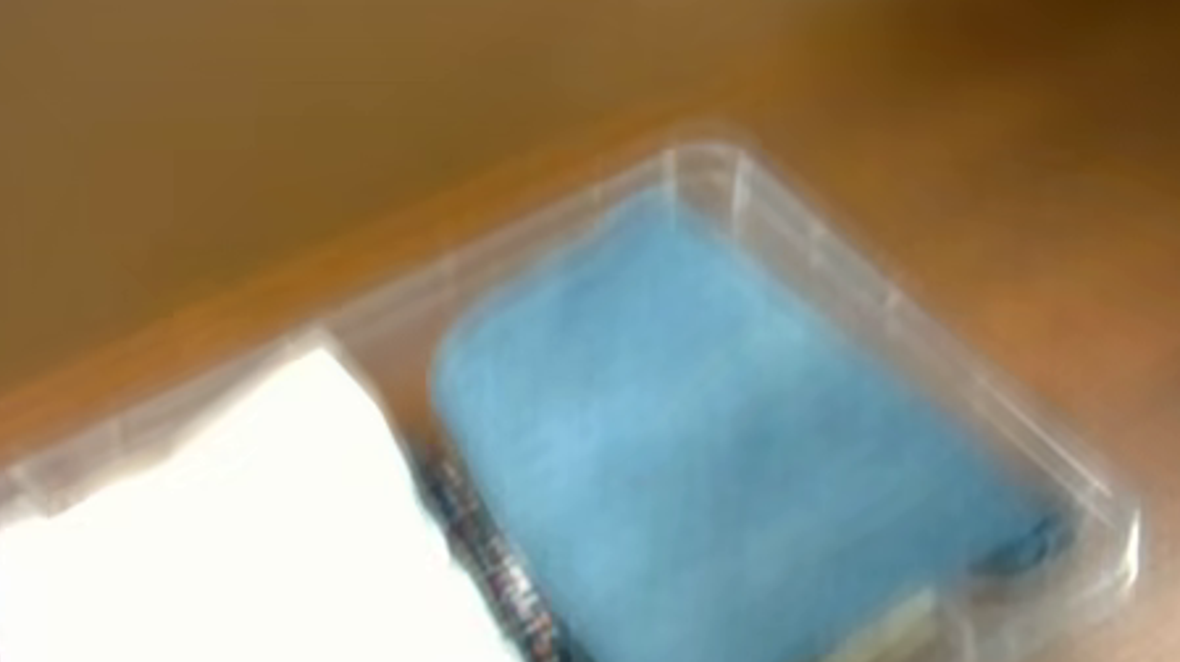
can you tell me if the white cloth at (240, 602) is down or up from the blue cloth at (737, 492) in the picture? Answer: Down.
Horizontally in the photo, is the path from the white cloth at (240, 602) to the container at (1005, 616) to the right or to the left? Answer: Right.
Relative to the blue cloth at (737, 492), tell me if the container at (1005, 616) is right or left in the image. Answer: Right.
